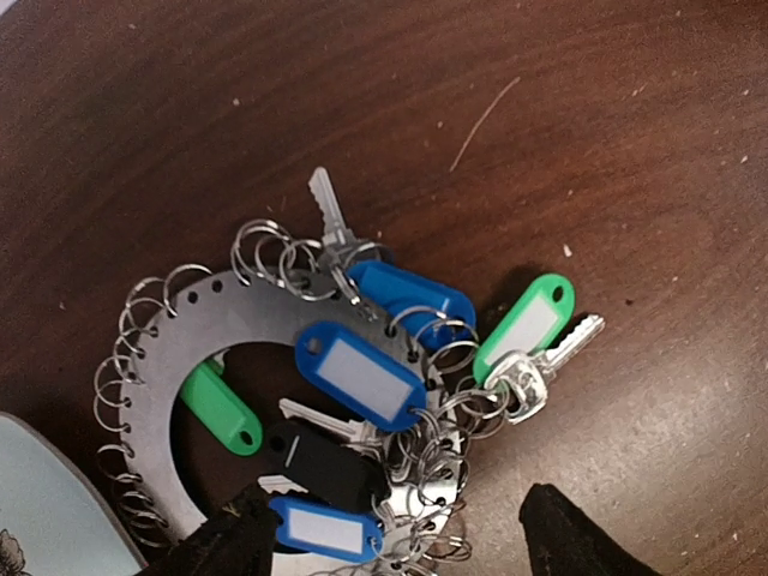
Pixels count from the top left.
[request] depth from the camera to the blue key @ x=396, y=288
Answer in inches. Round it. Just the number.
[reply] 5
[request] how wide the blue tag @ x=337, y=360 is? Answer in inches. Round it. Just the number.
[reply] 1
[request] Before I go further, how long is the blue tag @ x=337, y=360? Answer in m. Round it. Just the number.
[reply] 0.04
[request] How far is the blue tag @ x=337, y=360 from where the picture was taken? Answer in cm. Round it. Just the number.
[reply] 13
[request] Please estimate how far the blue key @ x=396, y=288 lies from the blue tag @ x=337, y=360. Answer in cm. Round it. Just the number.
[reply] 3
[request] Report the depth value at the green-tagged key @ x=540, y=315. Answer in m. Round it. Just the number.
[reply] 0.13
